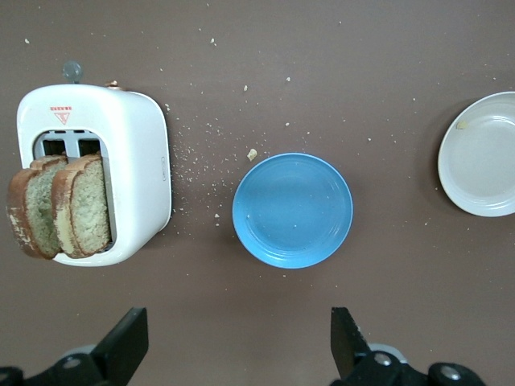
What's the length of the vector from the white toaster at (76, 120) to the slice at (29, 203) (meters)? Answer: I get 0.103 m.
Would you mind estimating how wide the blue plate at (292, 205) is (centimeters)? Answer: Around 19.8 cm, I'd say.
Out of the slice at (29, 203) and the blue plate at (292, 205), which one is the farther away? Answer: It's the blue plate.
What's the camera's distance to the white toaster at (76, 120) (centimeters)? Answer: That's 34.9 cm.
